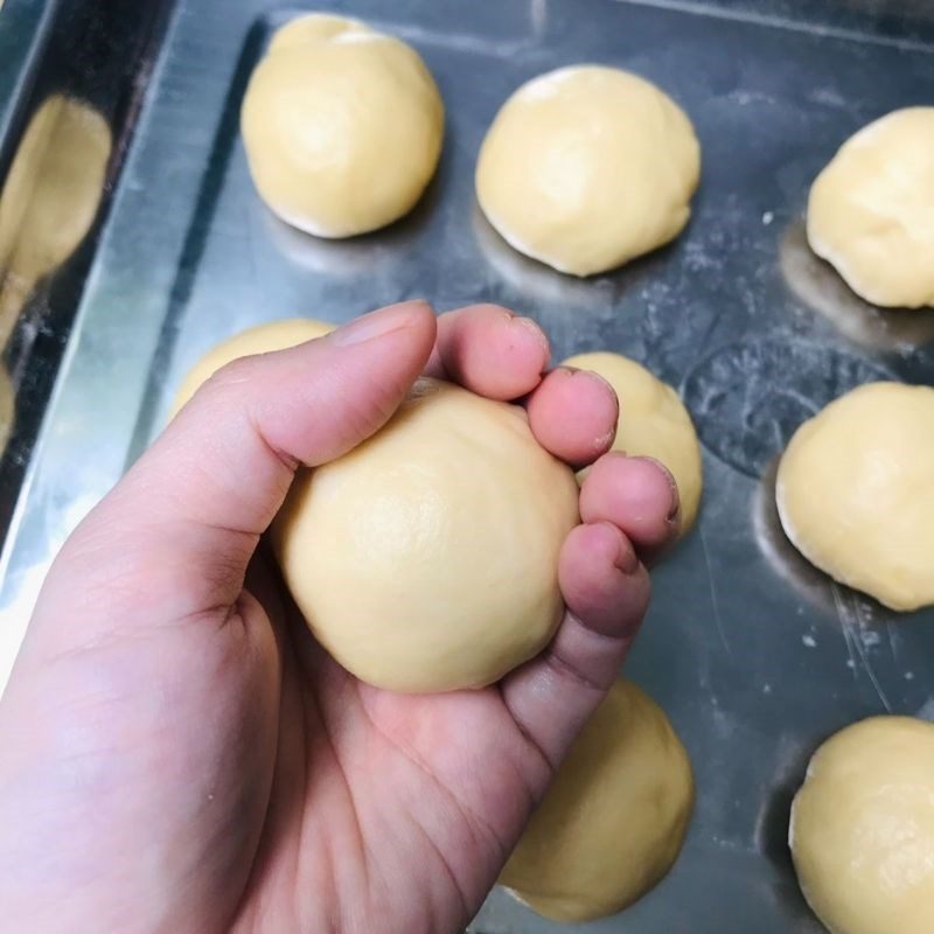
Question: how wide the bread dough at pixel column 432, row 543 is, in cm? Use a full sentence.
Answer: A grasp on the bread dough at pixel column 432, row 543 requires a jaw opening of about 6.0 cm.

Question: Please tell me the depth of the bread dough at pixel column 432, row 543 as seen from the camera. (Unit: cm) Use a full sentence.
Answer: The camera sees the bread dough at pixel column 432, row 543 at a depth of 29.5 cm.

